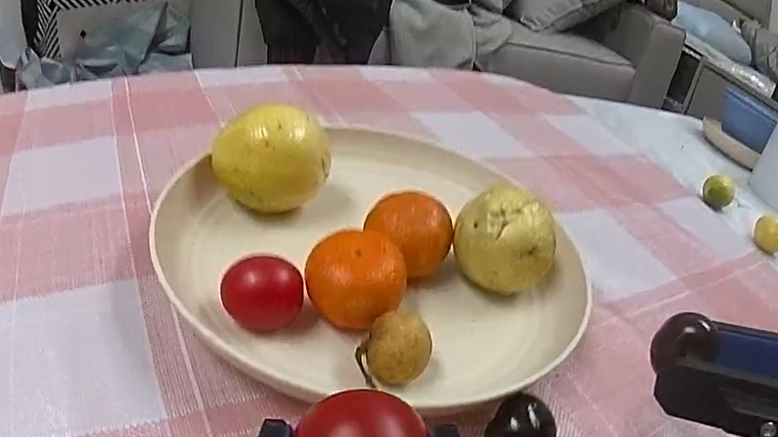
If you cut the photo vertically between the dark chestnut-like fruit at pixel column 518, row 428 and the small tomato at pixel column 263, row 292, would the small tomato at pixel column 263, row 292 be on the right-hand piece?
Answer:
no
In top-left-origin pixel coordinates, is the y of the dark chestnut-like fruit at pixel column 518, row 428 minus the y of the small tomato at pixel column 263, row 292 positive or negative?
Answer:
positive
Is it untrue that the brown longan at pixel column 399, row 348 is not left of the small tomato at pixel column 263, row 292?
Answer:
no
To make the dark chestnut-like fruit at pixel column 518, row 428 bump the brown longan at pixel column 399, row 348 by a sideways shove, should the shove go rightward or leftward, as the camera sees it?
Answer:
leftward
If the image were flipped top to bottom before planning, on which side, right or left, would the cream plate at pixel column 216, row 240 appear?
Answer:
left
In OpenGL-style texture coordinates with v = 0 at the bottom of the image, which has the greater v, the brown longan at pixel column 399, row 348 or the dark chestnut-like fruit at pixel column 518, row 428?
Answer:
the brown longan
